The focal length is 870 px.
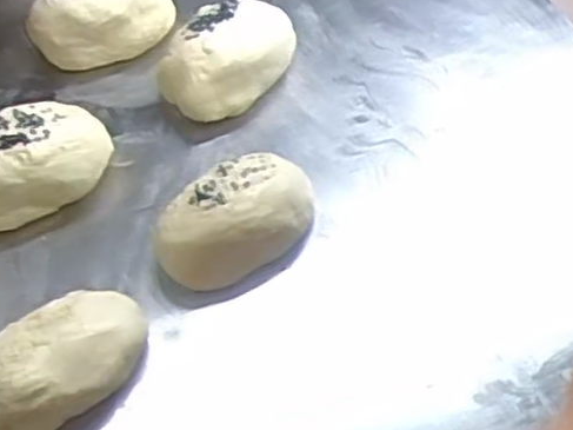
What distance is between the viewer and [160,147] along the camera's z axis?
533mm

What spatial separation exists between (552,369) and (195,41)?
27.1 cm

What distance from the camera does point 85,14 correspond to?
0.540 metres

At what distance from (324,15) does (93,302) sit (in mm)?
248

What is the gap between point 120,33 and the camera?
554mm

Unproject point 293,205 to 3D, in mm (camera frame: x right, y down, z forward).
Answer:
(4, -5, 461)

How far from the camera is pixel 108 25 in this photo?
54.7cm

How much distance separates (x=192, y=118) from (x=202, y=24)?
5.7cm

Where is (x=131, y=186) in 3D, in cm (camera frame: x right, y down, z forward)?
(-9.3, -1.7, 52.2)

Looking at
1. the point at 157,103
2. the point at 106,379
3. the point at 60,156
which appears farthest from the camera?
the point at 157,103

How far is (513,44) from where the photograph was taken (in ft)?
1.876

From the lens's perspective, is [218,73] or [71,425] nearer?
[71,425]

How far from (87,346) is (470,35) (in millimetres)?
313

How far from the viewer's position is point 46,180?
1.605 feet

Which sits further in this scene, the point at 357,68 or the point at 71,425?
the point at 357,68

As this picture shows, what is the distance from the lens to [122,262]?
49.6 centimetres

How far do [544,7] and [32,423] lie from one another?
1.335 ft

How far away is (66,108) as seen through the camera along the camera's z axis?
0.510 metres

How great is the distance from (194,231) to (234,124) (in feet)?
0.340

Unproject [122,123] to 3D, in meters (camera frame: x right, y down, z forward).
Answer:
(-0.102, -0.057, 0.544)

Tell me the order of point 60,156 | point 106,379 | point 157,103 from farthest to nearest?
point 157,103 → point 60,156 → point 106,379

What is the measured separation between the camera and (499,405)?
42.6 centimetres

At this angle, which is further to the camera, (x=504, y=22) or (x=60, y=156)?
(x=504, y=22)
